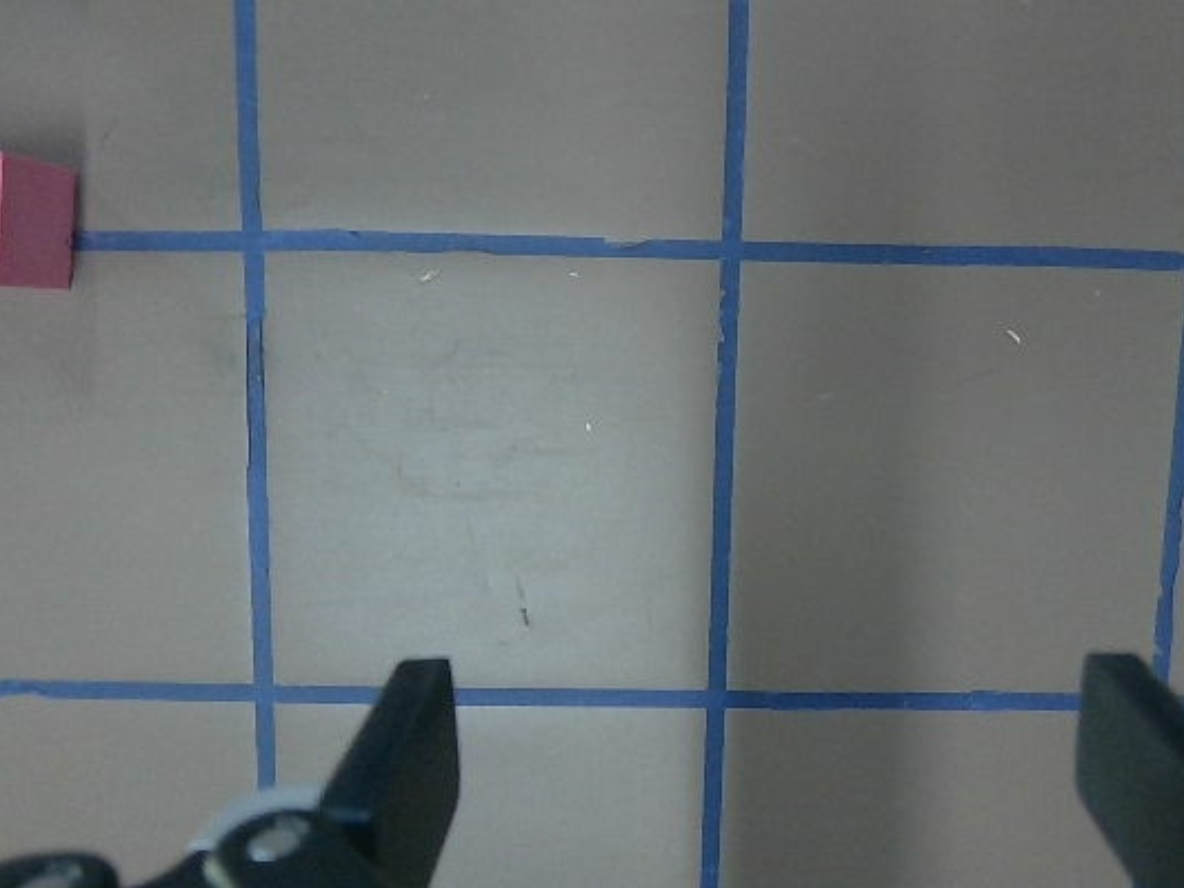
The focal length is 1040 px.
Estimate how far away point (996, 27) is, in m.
0.514
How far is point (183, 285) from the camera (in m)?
0.520
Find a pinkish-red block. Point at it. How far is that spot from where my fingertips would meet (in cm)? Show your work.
Where the fingertips would meet: at (766, 675), depth ≈ 15.9 cm
Pinkish-red block: at (14, 220), depth ≈ 46.6 cm
Ahead = object depth - fingertip depth = 46.6 - 15.9 = 30.7 cm
Right of the fingertips ≈ -31.7 cm
Down from the fingertips ≈ -13.0 cm
Distance = √(ahead² + right² + down²) = √(30.7² + (-31.7)² + (-13.0)²) = 46.0 cm
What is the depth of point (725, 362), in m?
0.533
